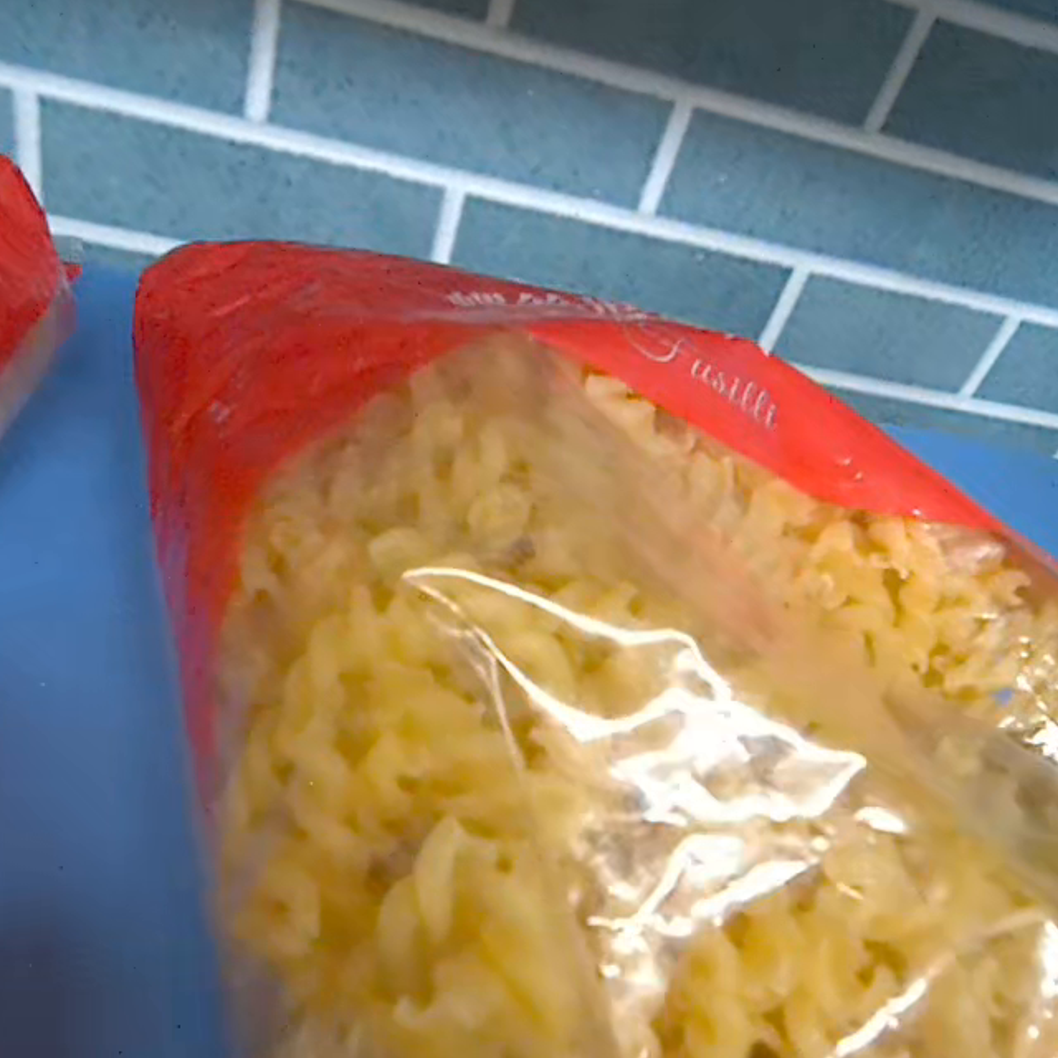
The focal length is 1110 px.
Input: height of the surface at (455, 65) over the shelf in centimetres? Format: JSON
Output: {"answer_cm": 1.9}
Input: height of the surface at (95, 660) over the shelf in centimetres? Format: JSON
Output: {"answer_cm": 0.0}
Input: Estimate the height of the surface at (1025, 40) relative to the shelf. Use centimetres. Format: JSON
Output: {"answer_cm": 6.7}
